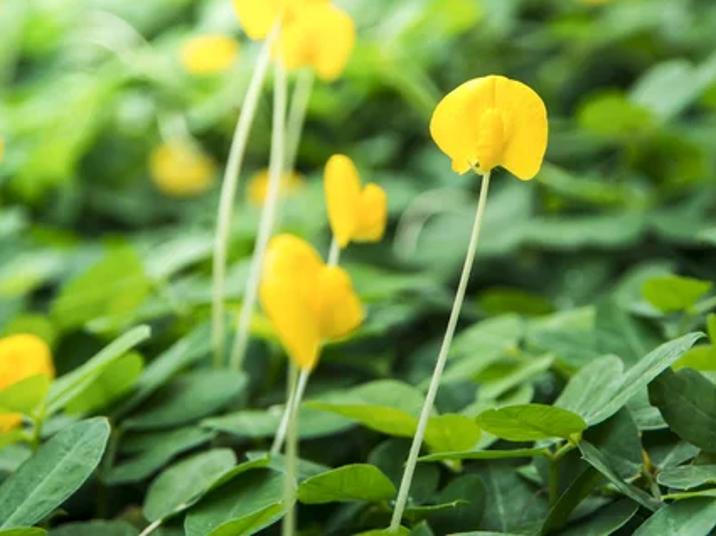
In this picture, how far from the camera is the thin green stem near x=229, y=194, in cm?
=> Somewhere near 26.1cm.
How far back from the lens is the green leaf near x=48, y=477, in cm?
=> About 21.9cm from the camera.
Checking: how far is the yellow petal near x=342, y=198 from my camera right now, in cm?
=> The yellow petal near x=342, y=198 sits about 22.1cm away.
Quick one: depth of the yellow flower near x=307, y=299, in cm?
=> The camera is 19.2cm from the yellow flower near x=307, y=299.
Is it the point at x=632, y=213 or the point at x=571, y=343 that's closer to the camera?
=> The point at x=571, y=343 is closest.
Which is farther away in this picture, the point at x=314, y=56 or the flower stalk near x=440, y=358?
=> The point at x=314, y=56 sits farther back.
Give me the range from the camera to the point at x=499, y=108. (Unit: cm)
=> The camera is 20.9cm from the point at x=499, y=108.
Judging from the image, how far is the yellow flower near x=307, y=299 from the thin green stem near x=229, y=194, in cm?
=> Roughly 7.2cm.
